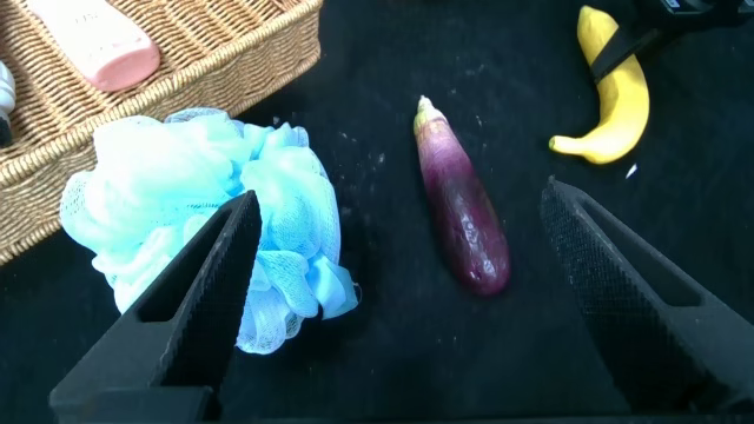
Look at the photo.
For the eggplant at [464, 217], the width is 3.9cm.
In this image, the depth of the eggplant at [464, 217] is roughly 26.4cm.
